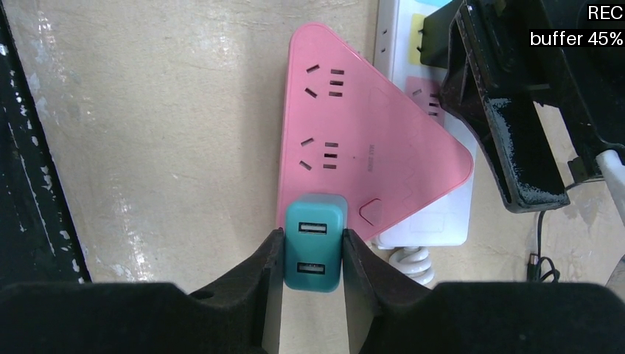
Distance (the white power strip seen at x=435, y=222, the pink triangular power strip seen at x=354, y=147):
10 cm.
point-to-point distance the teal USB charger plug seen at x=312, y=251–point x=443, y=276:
19 cm.
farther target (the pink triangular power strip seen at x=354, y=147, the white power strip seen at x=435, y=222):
The white power strip.
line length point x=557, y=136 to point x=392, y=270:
30 cm.
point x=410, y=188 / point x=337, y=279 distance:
8 cm.
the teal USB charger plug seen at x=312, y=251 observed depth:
13 cm.
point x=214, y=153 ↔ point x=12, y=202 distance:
12 cm.
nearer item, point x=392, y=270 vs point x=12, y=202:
Point x=392, y=270.
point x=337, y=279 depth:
13 cm.
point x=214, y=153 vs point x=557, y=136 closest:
Point x=214, y=153.
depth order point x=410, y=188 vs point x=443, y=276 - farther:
Point x=443, y=276.
